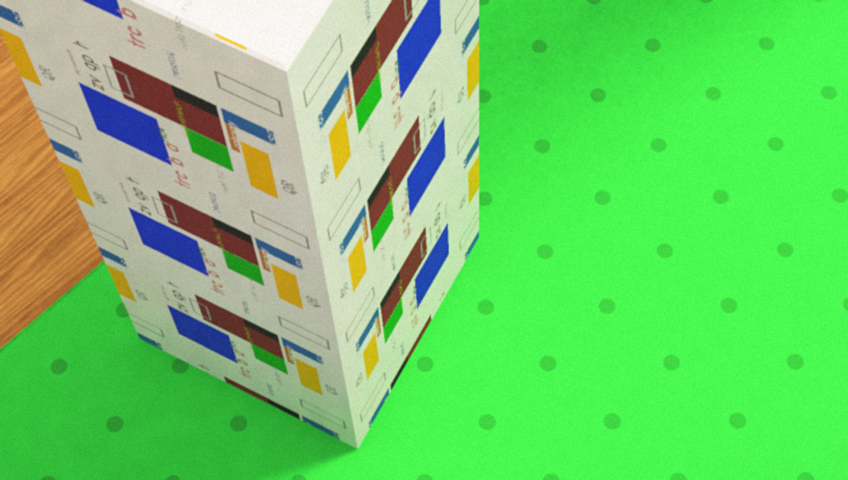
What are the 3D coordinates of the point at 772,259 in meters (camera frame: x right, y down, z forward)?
(0.103, 0.006, 0.532)

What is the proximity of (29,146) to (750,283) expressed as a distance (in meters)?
1.098

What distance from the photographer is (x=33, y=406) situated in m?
0.518

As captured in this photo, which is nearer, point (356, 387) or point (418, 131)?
point (418, 131)

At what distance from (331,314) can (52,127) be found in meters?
0.077

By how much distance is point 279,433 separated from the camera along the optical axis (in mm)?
513

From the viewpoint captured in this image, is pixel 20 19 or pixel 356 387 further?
pixel 356 387

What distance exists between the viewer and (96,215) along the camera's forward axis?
0.446m

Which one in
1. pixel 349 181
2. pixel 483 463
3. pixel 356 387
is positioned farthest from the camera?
pixel 483 463

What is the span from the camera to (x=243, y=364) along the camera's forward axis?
494 millimetres

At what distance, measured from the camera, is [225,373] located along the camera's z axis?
20.12 inches

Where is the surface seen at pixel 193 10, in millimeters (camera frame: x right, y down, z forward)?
(-42, -41, 325)

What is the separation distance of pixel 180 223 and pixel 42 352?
0.410ft

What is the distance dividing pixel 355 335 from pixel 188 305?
2.00 inches

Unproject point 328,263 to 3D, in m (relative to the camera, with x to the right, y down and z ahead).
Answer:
(-0.021, 0.005, 0.398)

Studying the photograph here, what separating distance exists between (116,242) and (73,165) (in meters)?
0.039

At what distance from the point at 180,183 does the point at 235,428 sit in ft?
0.443

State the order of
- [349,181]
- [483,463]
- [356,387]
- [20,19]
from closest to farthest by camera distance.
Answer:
[20,19], [349,181], [356,387], [483,463]

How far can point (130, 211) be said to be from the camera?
1.410ft

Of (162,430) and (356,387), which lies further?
(162,430)

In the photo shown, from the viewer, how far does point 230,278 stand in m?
0.435

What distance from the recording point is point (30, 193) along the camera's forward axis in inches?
59.60

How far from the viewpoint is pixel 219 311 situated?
463mm
